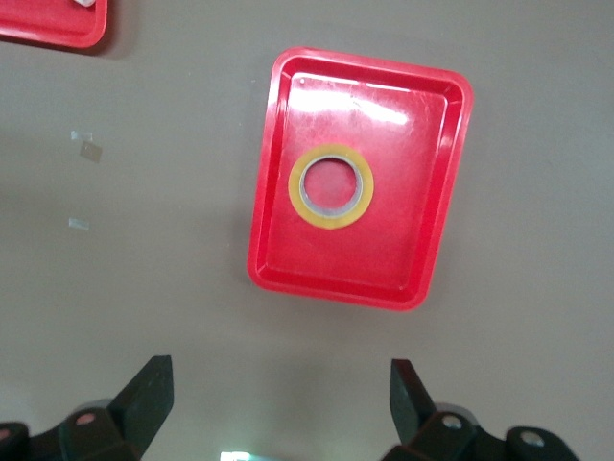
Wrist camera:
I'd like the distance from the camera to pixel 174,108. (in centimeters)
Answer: 51.8 centimeters
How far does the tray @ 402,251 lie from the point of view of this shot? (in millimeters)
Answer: 553 millimeters
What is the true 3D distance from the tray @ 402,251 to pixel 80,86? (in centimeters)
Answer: 51.6 centimeters
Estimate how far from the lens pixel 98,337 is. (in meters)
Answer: 0.598 meters
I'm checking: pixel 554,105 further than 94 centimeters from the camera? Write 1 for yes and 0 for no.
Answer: 0
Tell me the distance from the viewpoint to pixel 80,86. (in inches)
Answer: 20.3 inches
